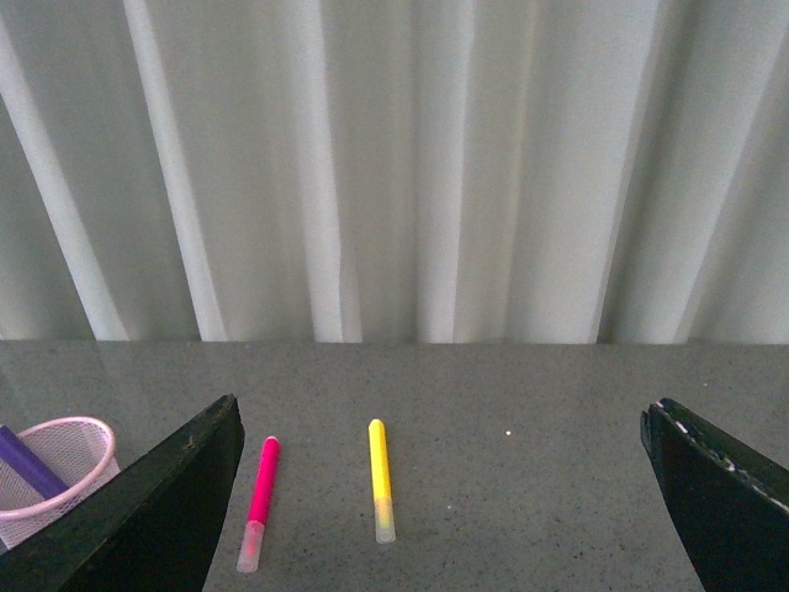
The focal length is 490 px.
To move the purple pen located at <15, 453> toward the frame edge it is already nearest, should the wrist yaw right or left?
right
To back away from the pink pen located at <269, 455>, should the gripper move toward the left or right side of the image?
right
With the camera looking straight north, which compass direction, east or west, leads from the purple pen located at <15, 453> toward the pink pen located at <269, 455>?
east
